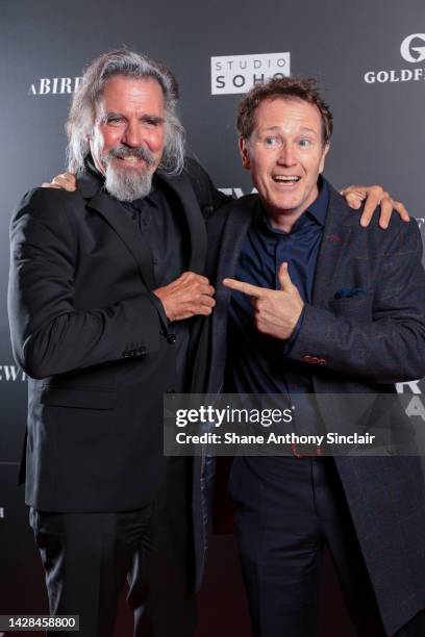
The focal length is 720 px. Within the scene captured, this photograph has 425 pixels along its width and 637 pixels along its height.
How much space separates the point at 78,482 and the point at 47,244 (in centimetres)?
62

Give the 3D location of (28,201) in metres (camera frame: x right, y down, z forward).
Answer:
(-0.48, -0.31, 1.87)

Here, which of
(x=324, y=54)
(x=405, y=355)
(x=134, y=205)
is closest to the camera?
(x=405, y=355)

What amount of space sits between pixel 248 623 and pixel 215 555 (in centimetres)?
33

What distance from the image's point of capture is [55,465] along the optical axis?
186 centimetres

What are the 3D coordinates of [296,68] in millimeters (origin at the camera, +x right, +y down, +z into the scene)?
(312, -932, 2664)

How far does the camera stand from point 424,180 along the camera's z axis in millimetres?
2604

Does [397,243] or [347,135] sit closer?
[397,243]

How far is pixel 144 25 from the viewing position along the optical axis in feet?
9.06

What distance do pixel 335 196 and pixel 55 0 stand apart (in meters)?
1.64

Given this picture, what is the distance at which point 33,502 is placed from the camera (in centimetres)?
189

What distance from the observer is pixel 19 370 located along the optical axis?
2.99 metres

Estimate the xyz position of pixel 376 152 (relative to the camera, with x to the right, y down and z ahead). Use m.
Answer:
(0.60, -0.61, 2.64)

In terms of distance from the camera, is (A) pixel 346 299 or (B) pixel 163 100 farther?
(B) pixel 163 100

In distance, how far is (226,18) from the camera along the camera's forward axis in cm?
271

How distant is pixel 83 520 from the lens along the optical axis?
1861mm

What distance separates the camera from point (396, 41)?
2576 mm

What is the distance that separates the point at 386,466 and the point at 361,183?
1.26 meters

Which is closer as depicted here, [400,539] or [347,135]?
[400,539]

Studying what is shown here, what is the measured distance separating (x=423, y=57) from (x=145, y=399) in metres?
1.61

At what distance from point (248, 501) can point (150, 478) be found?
27 cm

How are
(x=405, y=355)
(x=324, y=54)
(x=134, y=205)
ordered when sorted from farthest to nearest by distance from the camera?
(x=324, y=54)
(x=134, y=205)
(x=405, y=355)

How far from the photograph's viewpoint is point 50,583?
1.92 metres
